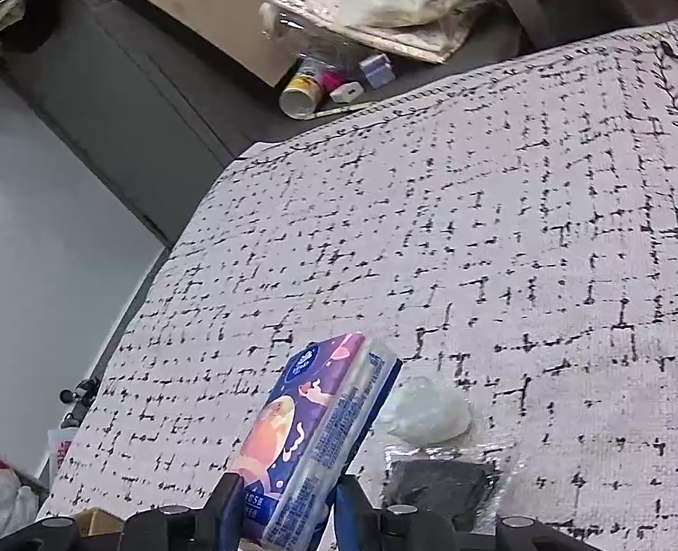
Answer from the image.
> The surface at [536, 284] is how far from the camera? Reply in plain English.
The depth of the surface at [536, 284] is 31.8 cm.
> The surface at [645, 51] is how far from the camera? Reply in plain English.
The depth of the surface at [645, 51] is 42.9 cm.
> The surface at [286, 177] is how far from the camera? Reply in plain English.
The depth of the surface at [286, 177] is 64.2 cm.
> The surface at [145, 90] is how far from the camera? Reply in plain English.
The depth of the surface at [145, 90] is 131.9 cm.
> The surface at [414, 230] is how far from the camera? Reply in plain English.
The depth of the surface at [414, 230] is 43.7 cm.
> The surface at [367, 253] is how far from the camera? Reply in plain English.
The depth of the surface at [367, 253] is 45.3 cm.
